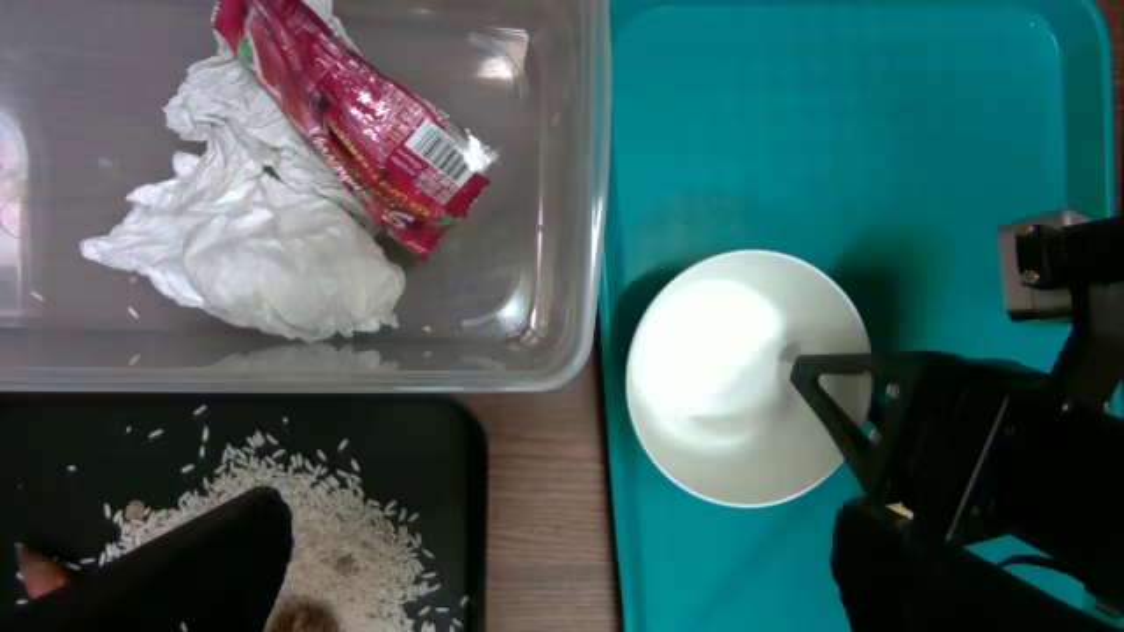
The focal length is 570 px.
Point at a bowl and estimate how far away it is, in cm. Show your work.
Pixel: (750, 309)
Opposite edges: (713, 500), (772, 253)
Span in pixels = sqrt((772 - 713)**2 + (500 - 253)**2) = 254 px
Actual span ~ 12.7 cm
Depth = focal length * actual span / span in pixels = 570 * 12.7 / 254 = 28.5 cm
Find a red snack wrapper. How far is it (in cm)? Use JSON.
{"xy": [411, 164], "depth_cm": 26.1}
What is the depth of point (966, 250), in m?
0.33
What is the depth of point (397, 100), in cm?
25.0
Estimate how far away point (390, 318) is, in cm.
26.6
